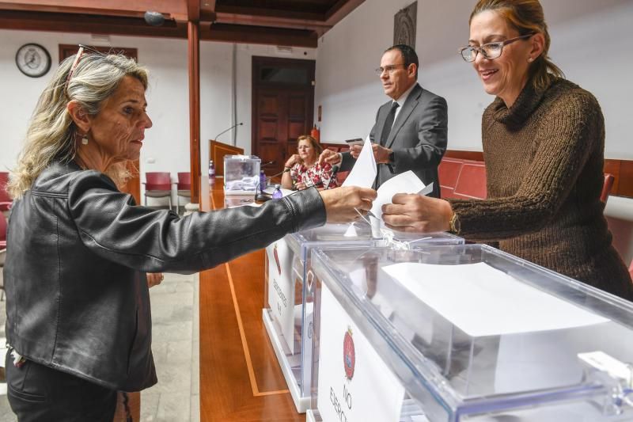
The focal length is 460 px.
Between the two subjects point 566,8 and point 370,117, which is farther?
point 370,117

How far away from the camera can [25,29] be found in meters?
7.35

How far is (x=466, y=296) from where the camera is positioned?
595 mm

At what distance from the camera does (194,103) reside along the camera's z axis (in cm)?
639

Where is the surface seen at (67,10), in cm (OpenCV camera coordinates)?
(-337, -271, 617)

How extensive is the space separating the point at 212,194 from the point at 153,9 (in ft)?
12.0

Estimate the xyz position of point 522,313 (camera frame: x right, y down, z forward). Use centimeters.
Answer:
(25, 12, 54)

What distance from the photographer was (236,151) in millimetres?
5891

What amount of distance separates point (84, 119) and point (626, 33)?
2.71 m

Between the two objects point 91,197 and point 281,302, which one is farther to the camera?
point 281,302

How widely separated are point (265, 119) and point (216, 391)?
7.79 metres

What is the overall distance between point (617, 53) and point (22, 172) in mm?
2838

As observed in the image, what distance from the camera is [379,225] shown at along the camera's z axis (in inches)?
37.8

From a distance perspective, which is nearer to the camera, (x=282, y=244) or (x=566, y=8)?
(x=282, y=244)

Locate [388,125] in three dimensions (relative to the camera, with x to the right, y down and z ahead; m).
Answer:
(0.37, -0.44, 2.36)

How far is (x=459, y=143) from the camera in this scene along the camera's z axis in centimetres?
418

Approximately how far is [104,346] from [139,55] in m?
8.08

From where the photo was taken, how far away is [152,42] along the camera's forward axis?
7832mm

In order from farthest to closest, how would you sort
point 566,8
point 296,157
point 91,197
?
point 296,157, point 566,8, point 91,197

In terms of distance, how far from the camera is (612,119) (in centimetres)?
250

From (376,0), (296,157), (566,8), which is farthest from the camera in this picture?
(376,0)

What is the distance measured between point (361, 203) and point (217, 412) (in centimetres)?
46

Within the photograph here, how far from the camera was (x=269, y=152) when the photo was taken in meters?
8.52
